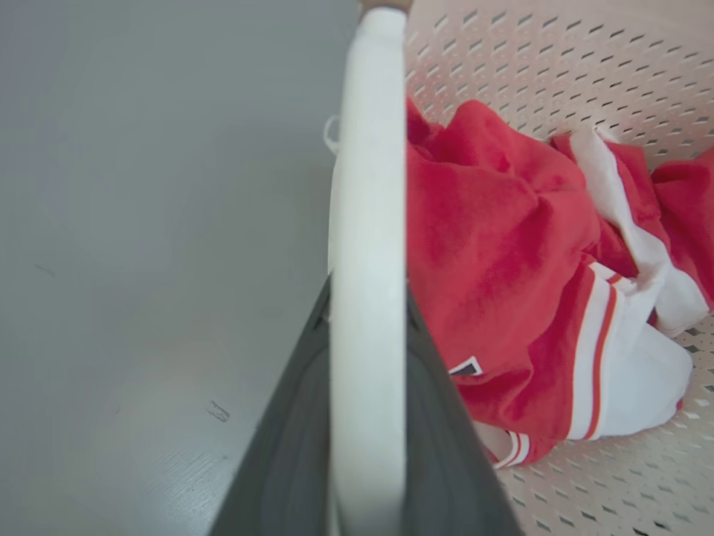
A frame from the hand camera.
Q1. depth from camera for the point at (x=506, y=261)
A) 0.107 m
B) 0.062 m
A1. A

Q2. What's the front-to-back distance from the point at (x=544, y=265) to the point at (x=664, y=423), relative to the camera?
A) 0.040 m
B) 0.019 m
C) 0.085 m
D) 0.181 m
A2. C

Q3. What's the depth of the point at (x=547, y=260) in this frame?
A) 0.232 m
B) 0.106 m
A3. B

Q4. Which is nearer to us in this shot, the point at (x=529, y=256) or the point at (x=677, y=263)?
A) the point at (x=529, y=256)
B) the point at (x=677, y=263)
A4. A

